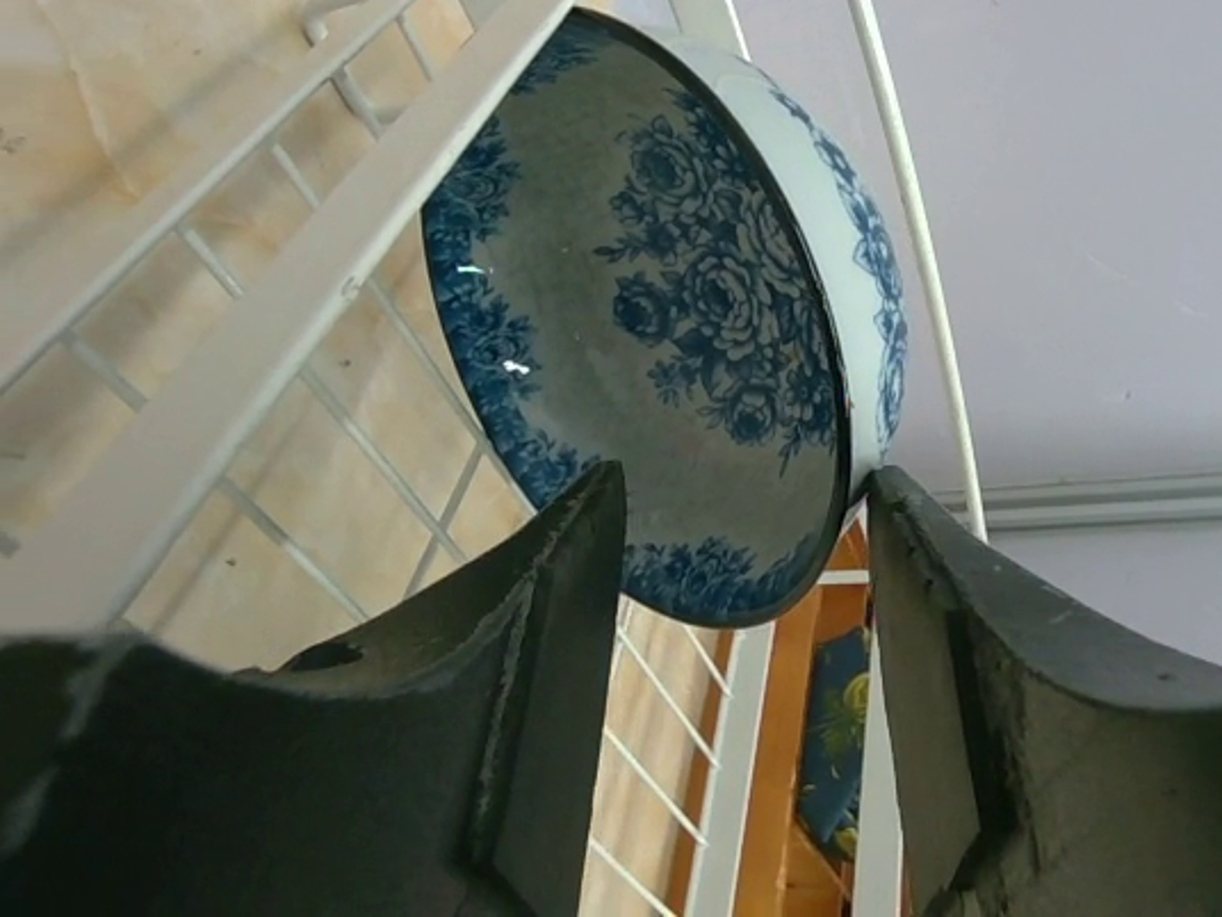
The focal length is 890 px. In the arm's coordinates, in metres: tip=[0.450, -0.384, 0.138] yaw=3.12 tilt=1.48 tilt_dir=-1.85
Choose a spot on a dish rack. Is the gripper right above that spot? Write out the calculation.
Dish rack: at (76, 573)
Spot straight below the gripper: (209, 540)
Gap right in the picture: about -0.090 m
Gap up in the picture: about -0.031 m
Picture right, in the arm's axes = (cos(yaw), sin(yaw)) = (cos(3.12), sin(3.12)) = (-1.000, 0.022)
Picture up, in the arm's axes = (-sin(yaw), cos(yaw)) = (-0.022, -1.000)
Move = gap right * picture right + gap up * picture up = -0.090 * (-1.000, 0.022) + (-0.031) * (-0.022, -1.000) = (0.091, 0.029) m
New position = tip + move = (0.450, -0.384) + (0.091, 0.029) = (0.541, -0.355) m
Distance to move = sqrt(0.091^2 + 0.029^2) = 0.096 m
Lined up (within 0.02 m)? 0.096 >= 0.02, so no
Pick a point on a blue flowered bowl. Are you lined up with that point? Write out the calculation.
Blue flowered bowl: at (664, 272)
Spot straight below the gripper: (209, 540)
Gap right in the picture: about 0.009 m
Gap up in the picture: about 0.050 m
Picture right, in the arm's axes = (cos(yaw), sin(yaw)) = (cos(3.12), sin(3.12)) = (-1.000, 0.022)
Picture up, in the arm's axes = (-sin(yaw), cos(yaw)) = (-0.022, -1.000)
Move = gap right * picture right + gap up * picture up = 0.009 * (-1.000, 0.022) + 0.050 * (-0.022, -1.000) = (-0.010, -0.050) m
New position = tip + move = (0.450, -0.384) + (-0.010, -0.050) = (0.440, -0.434) m
Distance to move = sqrt((-0.010)^2 + (-0.050)^2) = 0.051 m
Lined up (within 0.02 m)? 0.051 >= 0.02, so no
